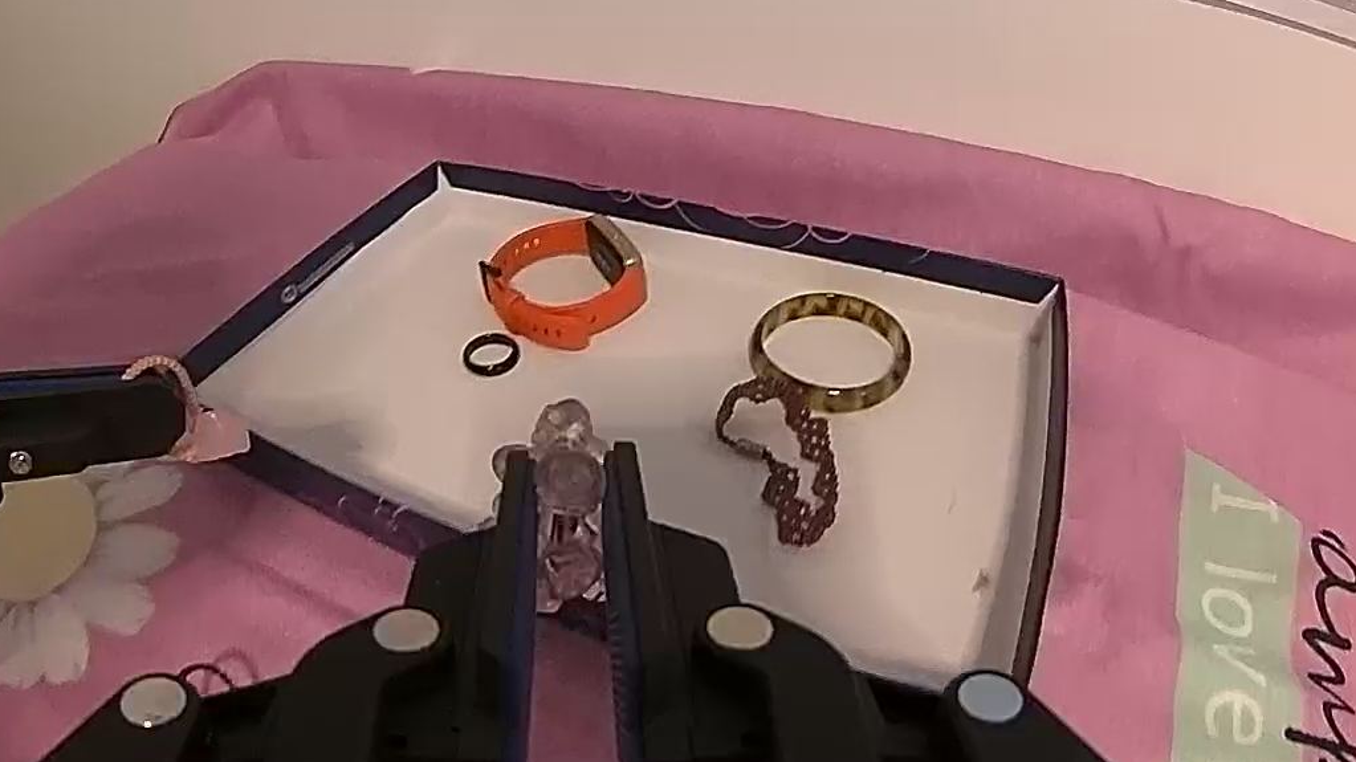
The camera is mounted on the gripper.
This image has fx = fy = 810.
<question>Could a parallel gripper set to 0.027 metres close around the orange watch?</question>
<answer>no</answer>
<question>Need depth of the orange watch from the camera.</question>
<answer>I'd estimate 0.315 metres.</answer>
